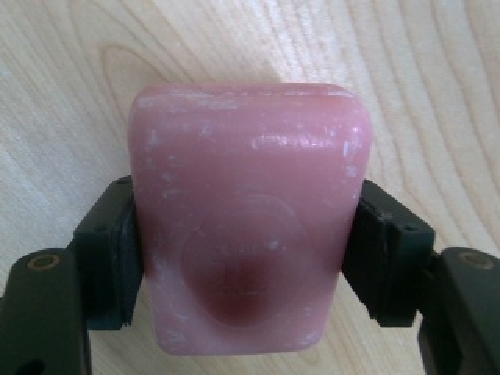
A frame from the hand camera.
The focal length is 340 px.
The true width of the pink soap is 5 cm.
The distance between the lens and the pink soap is 7 cm.
